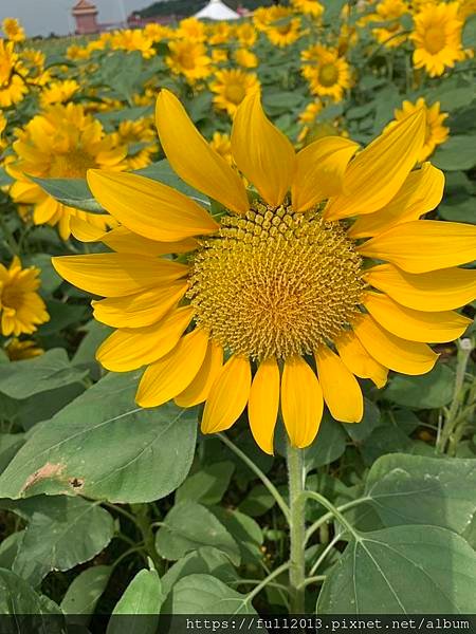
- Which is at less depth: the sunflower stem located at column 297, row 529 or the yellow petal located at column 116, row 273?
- the yellow petal
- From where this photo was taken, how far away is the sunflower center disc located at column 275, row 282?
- Roughly 61.6 cm from the viewpoint.
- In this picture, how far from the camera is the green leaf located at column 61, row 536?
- Close to 73.9 cm.
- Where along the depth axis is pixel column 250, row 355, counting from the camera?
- Its depth is about 63.8 cm.
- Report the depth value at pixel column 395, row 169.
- Close to 56.6 cm.
